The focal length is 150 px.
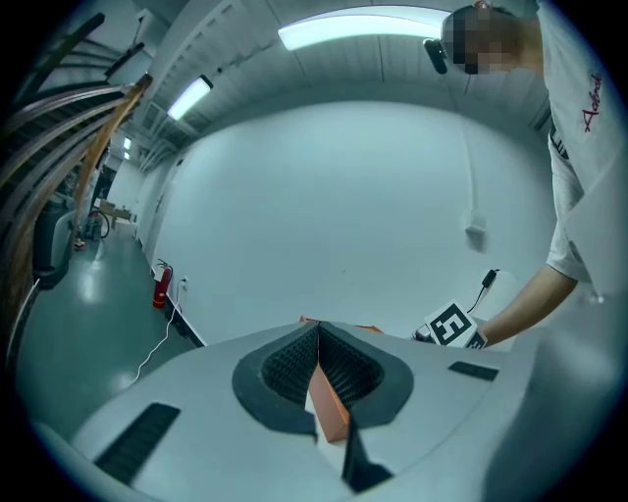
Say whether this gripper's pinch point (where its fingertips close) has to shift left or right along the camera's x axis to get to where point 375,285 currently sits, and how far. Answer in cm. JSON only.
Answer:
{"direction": "right", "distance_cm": 24.0}

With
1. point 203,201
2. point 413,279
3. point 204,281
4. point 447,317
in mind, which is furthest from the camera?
point 203,201

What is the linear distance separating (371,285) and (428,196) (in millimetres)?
493

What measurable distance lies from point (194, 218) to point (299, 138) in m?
1.16

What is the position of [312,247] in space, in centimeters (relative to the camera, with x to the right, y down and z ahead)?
(-1.6, -0.5, 71.0)

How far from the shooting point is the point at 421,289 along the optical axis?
51.9 cm

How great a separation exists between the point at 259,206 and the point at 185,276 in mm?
946

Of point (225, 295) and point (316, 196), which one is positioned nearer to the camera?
point (316, 196)

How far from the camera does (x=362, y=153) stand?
28.56 inches

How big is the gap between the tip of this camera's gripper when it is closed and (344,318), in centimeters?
55.5

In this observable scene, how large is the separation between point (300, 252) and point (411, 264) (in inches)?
19.84

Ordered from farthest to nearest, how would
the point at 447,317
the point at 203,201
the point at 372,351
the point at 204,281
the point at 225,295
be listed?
the point at 203,201, the point at 204,281, the point at 225,295, the point at 447,317, the point at 372,351

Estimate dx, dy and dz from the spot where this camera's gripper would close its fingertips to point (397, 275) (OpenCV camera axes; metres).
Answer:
(0.330, 0.056, 0.453)

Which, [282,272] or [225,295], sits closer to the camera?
[282,272]

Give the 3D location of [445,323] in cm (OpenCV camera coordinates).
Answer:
(19.5, 11.2, 16.6)

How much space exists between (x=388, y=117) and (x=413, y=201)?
2.146 feet

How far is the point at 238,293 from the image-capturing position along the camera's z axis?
2.650ft

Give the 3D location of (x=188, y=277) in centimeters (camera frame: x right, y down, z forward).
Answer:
(-107.7, 25.1, 102.3)

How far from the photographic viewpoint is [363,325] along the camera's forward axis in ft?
1.85

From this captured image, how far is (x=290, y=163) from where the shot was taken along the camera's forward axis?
87.8 cm

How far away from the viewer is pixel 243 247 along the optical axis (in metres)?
0.86

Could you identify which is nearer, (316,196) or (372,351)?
(372,351)

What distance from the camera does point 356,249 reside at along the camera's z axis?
64.1 centimetres

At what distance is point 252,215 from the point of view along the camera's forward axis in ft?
2.91

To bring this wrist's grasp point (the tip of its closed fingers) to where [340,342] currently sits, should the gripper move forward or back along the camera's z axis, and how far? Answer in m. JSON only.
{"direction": "back", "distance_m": 0.032}

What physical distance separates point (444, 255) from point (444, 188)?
32.8cm

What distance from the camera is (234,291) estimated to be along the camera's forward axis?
823mm
